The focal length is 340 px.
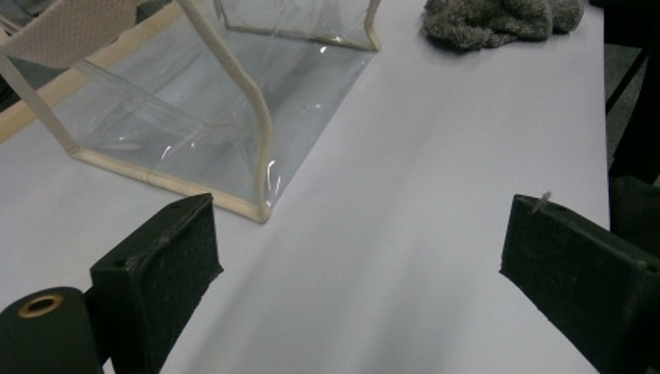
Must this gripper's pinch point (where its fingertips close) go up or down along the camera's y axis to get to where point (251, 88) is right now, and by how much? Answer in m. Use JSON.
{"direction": "up", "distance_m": 0.064}

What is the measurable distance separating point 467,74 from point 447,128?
85 mm

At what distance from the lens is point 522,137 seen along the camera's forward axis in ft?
0.926

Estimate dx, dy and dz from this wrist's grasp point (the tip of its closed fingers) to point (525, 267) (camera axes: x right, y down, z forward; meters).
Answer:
(0.041, 0.013, -0.027)

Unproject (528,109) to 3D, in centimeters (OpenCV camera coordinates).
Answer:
(17.8, -7.0, 30.2)

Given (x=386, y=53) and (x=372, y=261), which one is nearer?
(x=372, y=261)

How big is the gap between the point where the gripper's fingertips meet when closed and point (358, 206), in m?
0.139

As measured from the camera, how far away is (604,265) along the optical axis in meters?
0.066

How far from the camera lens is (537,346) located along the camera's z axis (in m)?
0.186

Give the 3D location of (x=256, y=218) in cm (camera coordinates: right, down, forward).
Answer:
(-5.5, 2.3, 25.0)

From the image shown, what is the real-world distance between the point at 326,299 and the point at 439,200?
4.37 inches

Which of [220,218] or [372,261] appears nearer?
[372,261]

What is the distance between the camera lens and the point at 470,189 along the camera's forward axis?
0.835ft

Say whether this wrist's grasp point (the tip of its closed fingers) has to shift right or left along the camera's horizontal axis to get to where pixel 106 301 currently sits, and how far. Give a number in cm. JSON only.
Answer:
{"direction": "left", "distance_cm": 5.0}

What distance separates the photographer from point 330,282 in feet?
0.713

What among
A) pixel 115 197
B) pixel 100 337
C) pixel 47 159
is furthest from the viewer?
pixel 47 159

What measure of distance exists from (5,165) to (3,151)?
21mm

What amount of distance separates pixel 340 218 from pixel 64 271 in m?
0.196

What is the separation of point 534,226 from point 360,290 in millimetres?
144

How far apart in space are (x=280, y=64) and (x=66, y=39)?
0.232m

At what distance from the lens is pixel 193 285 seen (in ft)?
0.265

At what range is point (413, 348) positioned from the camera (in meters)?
0.190

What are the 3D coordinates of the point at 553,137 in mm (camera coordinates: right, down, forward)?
(186, -41, 280)

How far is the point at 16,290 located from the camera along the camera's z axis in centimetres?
22.8

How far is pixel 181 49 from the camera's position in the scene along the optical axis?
405mm

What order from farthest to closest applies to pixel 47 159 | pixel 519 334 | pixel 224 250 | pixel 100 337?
1. pixel 47 159
2. pixel 224 250
3. pixel 519 334
4. pixel 100 337

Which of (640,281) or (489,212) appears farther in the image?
(489,212)
